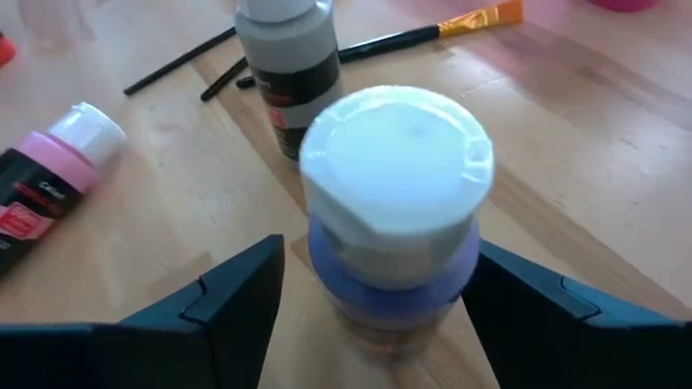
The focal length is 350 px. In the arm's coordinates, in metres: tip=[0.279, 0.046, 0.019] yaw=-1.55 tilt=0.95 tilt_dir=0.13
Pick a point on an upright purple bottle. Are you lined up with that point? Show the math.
Upright purple bottle: at (395, 231)
Going straight down, the gripper lands at: (378, 250)
Error right in the picture ≈ 0.006 m
Error up in the picture ≈ -0.020 m, after correcting for the viewing angle (in raw pixels, the point is above the landing spot)
Picture right, in the arm's axes = (cos(yaw), sin(yaw)) = (cos(-1.55), sin(-1.55)) = (0.021, -1.000)
Picture up, in the arm's axes = (-sin(yaw), cos(yaw)) = (1.000, 0.021)
Move = error right × picture right + error up × picture up = 0.006 × (0.021, -1.000) + (-0.020) × (1.000, 0.021) = (-0.020, -0.006) m
Target = tip + move = (0.279, 0.046) + (-0.020, -0.006) = (0.259, 0.040) m
Length of the move = √((-0.020)² + (-0.006)²) = 0.021 m
Lined up (within 0.02 m)? 0.021 ≥ 0.02, so no
